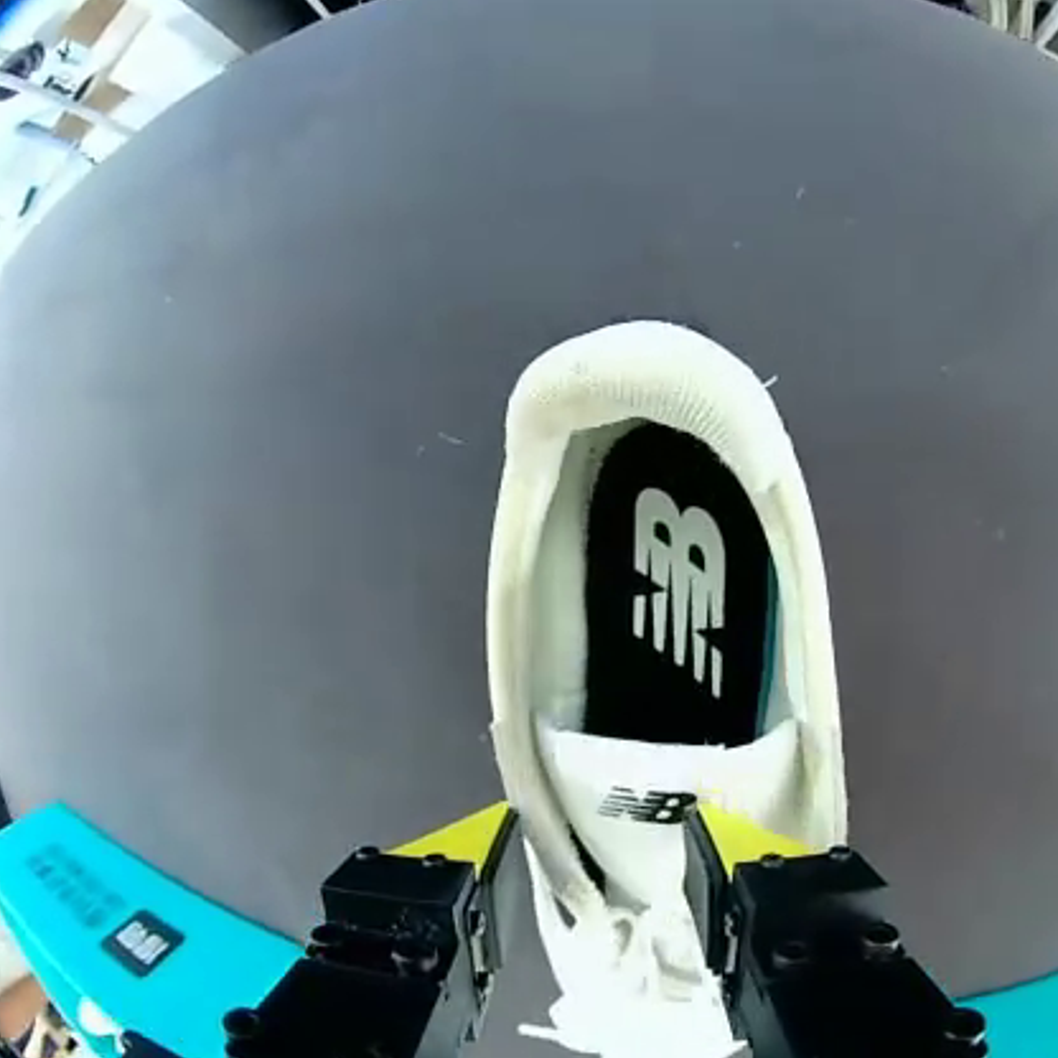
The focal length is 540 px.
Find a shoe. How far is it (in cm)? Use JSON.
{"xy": [657, 614], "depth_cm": 16.0}
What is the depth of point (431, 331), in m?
0.19
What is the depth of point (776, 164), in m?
0.16
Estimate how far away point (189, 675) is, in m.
0.23
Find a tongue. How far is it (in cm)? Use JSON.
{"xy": [624, 792], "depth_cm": 11.0}
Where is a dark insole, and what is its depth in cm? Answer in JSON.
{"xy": [680, 570], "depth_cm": 15.4}
